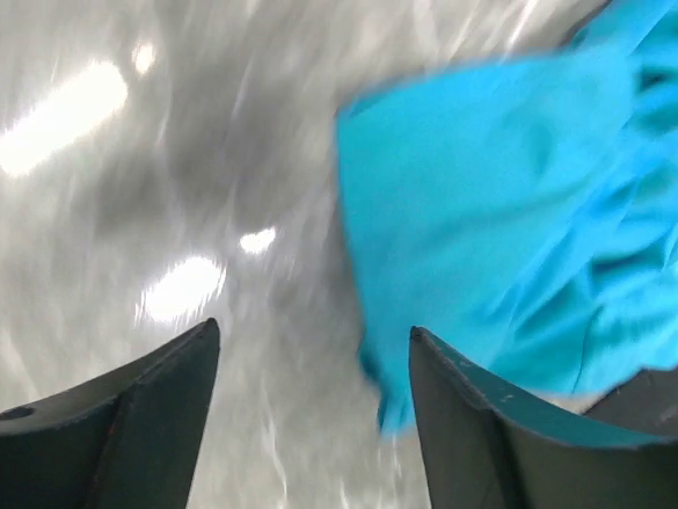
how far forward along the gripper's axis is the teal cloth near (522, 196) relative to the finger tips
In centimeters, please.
9.1 centimeters
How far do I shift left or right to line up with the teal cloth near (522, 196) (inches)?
3.8 inches to the right
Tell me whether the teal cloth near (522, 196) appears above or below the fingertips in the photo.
above
